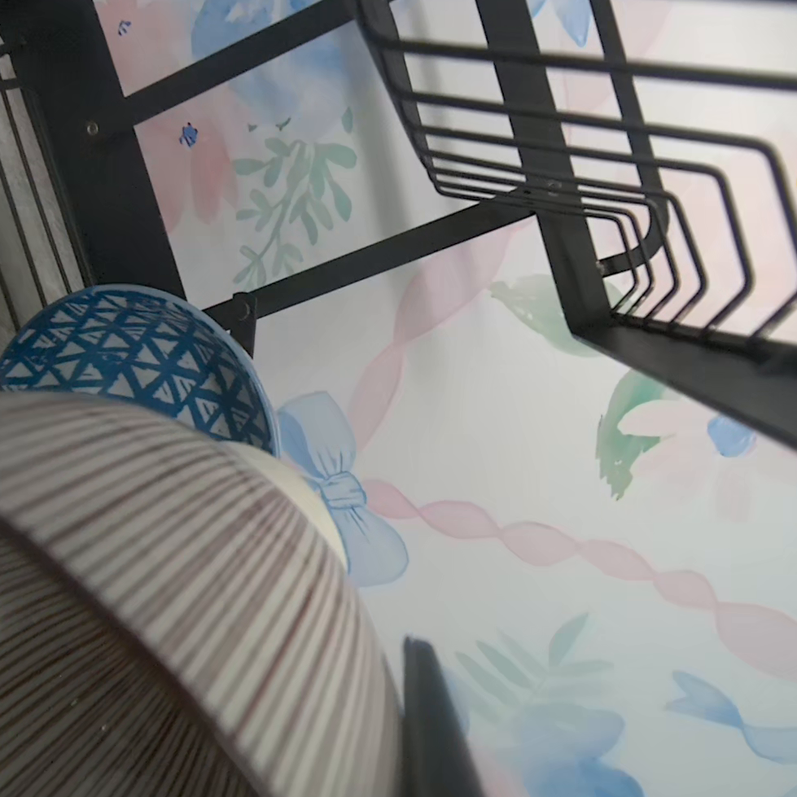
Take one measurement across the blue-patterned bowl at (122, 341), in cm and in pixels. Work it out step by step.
True span ≈ 9.0 cm
Edges: (24, 326), (260, 383)
Apparent span = √((260 - 24)² + (383 - 326)²) = 243 px
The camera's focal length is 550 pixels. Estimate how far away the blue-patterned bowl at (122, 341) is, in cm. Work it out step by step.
Distance from the camera = focal length · true span / apparent span = 550 · 9.0 / 243 = 20.4 cm
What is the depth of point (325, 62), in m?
0.320
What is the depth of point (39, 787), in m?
0.106
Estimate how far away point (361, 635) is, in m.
0.072
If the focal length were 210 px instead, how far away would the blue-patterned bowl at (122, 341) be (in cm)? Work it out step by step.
Distance from the camera = focal length · true span / apparent span = 210 · 9.0 / 243 = 7.8 cm
